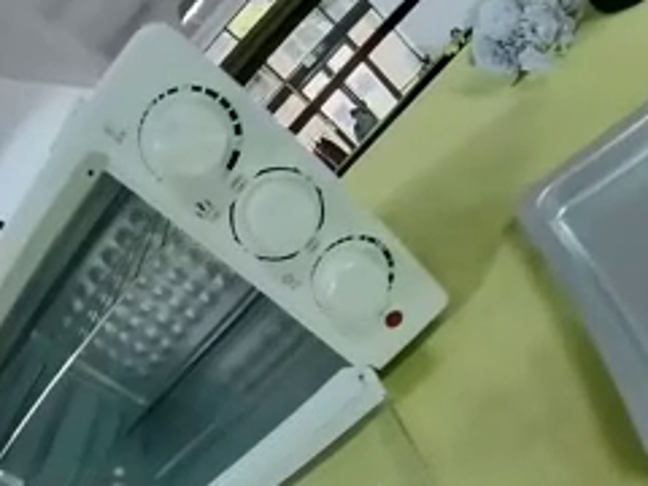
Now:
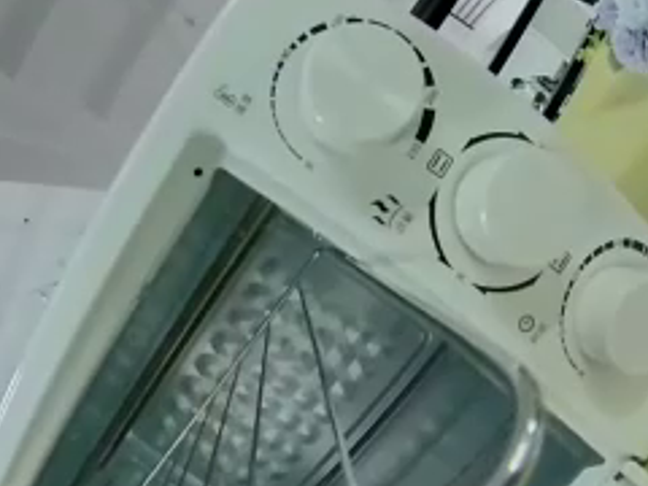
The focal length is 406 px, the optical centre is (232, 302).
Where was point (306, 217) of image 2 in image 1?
[156, 206]
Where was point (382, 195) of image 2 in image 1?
[201, 200]
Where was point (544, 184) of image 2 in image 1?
[301, 203]
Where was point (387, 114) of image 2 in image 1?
[207, 156]
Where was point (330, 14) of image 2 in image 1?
[182, 81]
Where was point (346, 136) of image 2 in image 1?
[180, 167]
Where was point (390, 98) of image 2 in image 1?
[209, 146]
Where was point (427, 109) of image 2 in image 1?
[235, 150]
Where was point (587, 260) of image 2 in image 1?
[331, 246]
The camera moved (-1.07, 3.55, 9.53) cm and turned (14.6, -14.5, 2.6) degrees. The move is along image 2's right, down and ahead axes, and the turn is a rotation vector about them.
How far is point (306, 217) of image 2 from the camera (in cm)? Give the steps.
Match in image 1: (156, 206)
Lens distortion: small
Without the rotation = (156, 206) rotated by (-14.6, 14.5, -2.6) degrees = (259, 313)
Parallax in y = 313 - 217 = 96 px
Pixels from centre = 313 - 302 = 11 px
Depth = (focal length * move down - pixels from centre * move ahead) / parallax = (406 * 3.55 - 11 * 9.53) / 96 = (1441.3 - 104.83) / 96 = 1336.47 / 96 = 13.9 cm
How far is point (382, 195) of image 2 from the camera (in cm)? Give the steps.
Match in image 1: (201, 200)
Lens distortion: too large to triangulate
Estimated depth ≈ 12.6 cm
